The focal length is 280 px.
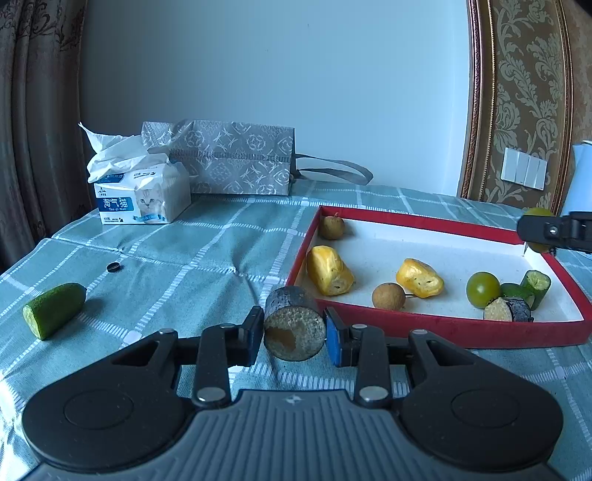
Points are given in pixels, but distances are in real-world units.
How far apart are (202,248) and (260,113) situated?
1.725 feet

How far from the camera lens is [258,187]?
448mm

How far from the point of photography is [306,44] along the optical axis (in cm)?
58.4

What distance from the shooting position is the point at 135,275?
25.1cm

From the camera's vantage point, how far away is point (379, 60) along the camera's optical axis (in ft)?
1.878

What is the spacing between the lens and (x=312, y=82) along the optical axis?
0.630m

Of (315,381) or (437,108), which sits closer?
(315,381)

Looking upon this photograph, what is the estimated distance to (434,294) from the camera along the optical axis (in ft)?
0.720

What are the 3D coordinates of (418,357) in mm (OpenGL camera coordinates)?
(39, -35, -75)

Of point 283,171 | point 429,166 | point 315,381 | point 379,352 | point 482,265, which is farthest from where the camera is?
point 429,166

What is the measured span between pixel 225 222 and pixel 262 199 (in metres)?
0.096

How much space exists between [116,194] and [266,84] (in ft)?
1.671

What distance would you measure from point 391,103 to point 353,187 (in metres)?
0.295

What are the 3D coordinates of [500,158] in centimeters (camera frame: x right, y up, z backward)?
(54.3, 23.2, -54.9)

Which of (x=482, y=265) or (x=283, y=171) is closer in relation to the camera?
(x=482, y=265)

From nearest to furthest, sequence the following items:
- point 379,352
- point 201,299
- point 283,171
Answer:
1. point 379,352
2. point 201,299
3. point 283,171

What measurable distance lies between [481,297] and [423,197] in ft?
1.187

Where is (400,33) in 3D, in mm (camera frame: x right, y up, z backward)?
(279, 557, -524)

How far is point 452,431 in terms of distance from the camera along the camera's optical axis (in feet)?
0.139

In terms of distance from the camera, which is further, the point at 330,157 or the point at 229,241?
the point at 330,157

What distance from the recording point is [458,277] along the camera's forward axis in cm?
26.1

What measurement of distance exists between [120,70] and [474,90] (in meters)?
1.048

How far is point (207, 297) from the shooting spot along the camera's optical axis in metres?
0.228
